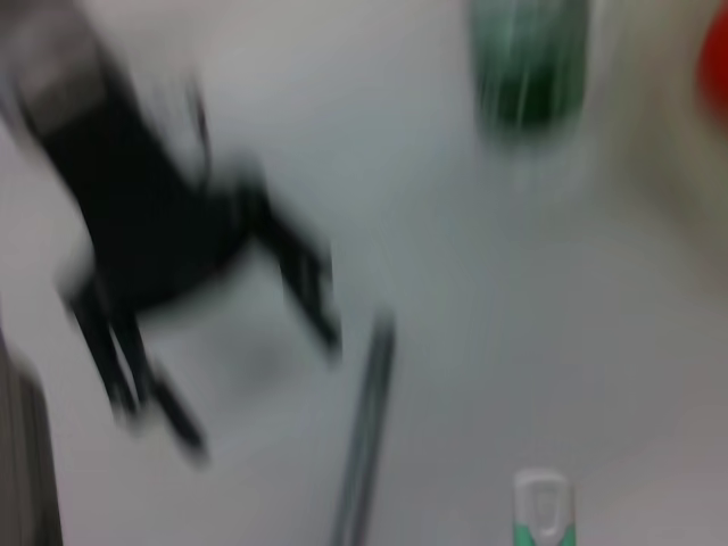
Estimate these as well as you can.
Tell me the distance between pixel (179,330) and pixel (708,321).
(A) 17.2 cm (B) 27.9 cm (C) 10.6 cm
B
If I'm looking through this camera, how far away is pixel (179,330)?
(A) 24.4 cm (B) 39.7 cm (C) 64.8 cm
B
Please report the distance between the lens and pixel (245,374).
(A) 89.5 cm (B) 138.7 cm (C) 37.3 cm (D) 57.8 cm
C
I want to know how far pixel (647,99) is from the camera.
(A) 133.3 cm (B) 71.9 cm (C) 38.8 cm (D) 20.9 cm
C
What's the straight distance from pixel (647,99) over to pixel (666,112)?
(A) 0.4 cm (B) 1.9 cm (C) 0.9 cm
B
From the camera's point of view, is pixel (406,495) more than 10 cm away?
(A) Yes (B) No
A
How far away does pixel (666,112) sit from the point where this was shot?
(A) 37.2 cm (B) 21.9 cm
A
Tell me the distance from the camera to pixel (701,152).
(A) 36.8 cm (B) 18.5 cm
A
